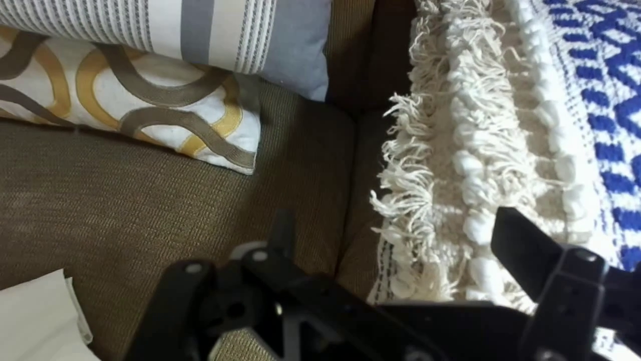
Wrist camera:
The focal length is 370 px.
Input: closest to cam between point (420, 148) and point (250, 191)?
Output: Point (420, 148).
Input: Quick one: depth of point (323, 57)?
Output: 37.9 cm.
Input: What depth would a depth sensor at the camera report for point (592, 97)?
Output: 25.5 cm.
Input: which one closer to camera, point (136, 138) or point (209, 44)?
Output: Point (209, 44).
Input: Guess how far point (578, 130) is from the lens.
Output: 23.7 cm.
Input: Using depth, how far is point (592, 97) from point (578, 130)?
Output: 3.8 cm.
